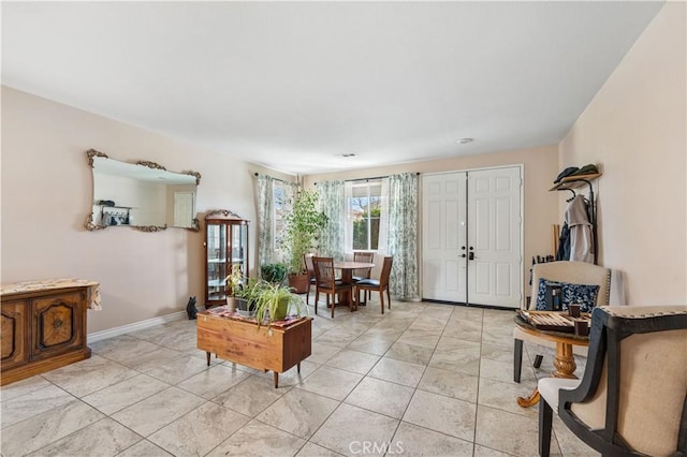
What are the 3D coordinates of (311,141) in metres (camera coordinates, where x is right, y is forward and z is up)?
(-0.47, 4.25, 1.29)

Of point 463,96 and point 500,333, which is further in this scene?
point 500,333

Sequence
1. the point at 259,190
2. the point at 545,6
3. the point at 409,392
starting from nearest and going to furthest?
the point at 545,6 → the point at 409,392 → the point at 259,190

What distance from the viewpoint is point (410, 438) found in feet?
5.94

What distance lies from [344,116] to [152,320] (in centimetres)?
367

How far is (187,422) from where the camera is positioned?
195cm

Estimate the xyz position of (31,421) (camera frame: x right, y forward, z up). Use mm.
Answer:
(-2107, 1950, -1302)

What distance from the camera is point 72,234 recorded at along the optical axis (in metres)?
3.15

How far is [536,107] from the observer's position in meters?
3.15

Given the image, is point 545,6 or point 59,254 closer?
point 545,6

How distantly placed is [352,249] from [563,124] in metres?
4.01

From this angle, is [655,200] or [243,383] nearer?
[655,200]

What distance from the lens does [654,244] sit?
6.20 ft

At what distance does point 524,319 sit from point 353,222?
14.4ft

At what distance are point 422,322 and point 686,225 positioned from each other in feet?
9.92

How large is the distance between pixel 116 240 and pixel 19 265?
849 millimetres

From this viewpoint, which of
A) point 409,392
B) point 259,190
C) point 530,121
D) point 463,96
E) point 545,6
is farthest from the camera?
point 259,190

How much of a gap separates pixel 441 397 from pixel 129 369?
2.79m

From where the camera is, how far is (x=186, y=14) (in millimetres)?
1790

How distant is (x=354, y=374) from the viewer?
2.62 meters

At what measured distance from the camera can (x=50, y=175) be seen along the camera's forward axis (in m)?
3.00

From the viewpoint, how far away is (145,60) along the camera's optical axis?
2277mm

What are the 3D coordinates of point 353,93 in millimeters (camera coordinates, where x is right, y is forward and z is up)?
(99, 2814, 1314)
